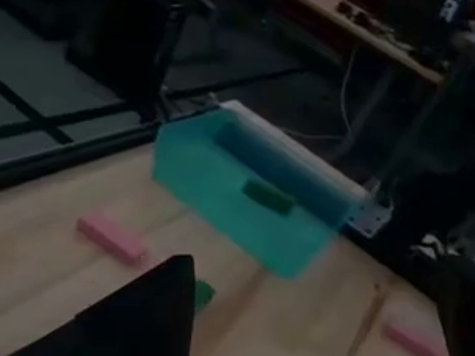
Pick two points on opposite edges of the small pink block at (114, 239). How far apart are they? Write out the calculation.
Actual span ≈ 7.8 cm
Endpoints: (83, 218), (141, 258)
Apparent span = sqrt((141 - 83)^2 + (258 - 218)^2) = 70 px
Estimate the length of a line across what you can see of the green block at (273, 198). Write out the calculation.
Actual span ≈ 7.7 cm
Endpoints: (245, 184), (292, 208)
Apparent span = sqrt((292 - 245)^2 + (208 - 184)^2) = 53 px
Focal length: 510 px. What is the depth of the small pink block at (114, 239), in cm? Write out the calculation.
Depth = focal length * actual span / apparent span = 510 * 7.8 / 70 = 56.8 cm
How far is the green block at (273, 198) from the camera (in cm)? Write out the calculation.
Depth = focal length * actual span / apparent span = 510 * 7.7 / 53 = 74.1 cm
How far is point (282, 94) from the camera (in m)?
3.457
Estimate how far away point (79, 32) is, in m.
2.631
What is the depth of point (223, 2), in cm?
339.3
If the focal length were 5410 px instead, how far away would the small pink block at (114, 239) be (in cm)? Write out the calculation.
Depth = focal length * actual span / apparent span = 5410 * 7.8 / 70 = 602.8 cm
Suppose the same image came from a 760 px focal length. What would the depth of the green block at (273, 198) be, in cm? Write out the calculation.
Depth = focal length * actual span / apparent span = 760 * 7.7 / 53 = 110.4 cm
